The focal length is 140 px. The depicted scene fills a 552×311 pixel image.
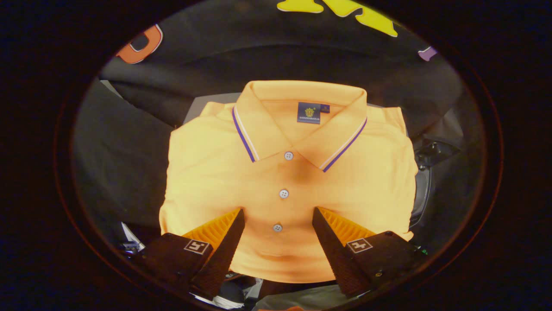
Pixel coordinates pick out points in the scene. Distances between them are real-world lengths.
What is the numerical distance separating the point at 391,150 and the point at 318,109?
0.468 feet

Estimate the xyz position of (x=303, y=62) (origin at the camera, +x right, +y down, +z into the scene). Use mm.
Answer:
(88, -399, 388)

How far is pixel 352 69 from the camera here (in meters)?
0.383

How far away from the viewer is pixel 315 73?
44.3 cm

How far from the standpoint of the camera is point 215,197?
0.580 feet

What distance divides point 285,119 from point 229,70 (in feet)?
1.466

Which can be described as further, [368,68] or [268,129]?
[368,68]

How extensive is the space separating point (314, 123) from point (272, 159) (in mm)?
81

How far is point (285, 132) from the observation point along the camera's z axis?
183 mm

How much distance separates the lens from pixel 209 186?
18.2 cm

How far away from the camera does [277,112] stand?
191 millimetres

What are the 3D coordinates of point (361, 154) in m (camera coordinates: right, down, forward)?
(0.115, -0.004, 0.173)

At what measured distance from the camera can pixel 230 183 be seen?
182 mm

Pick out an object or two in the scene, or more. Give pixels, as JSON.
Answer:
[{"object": "folded orange polo shirt", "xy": [284, 181]}]

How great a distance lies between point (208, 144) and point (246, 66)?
419 millimetres

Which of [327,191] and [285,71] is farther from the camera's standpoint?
[285,71]

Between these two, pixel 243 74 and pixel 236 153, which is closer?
pixel 236 153

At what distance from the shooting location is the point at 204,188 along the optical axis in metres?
0.181
